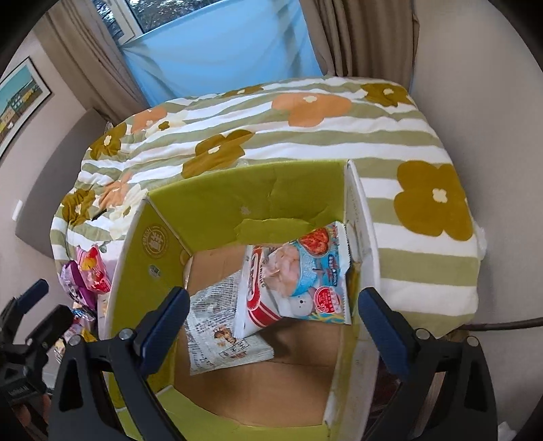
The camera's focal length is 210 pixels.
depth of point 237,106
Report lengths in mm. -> It's roughly 779 millimetres from the lens.
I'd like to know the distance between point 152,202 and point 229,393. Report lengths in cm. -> My estimate is 26.6 centimetres.
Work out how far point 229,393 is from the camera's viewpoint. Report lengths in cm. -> Depth: 20.2 centimetres.
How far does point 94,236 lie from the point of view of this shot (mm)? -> Approximately 699 millimetres.
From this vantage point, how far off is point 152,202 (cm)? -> It's 23.5 centimetres away.
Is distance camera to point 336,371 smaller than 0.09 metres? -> No
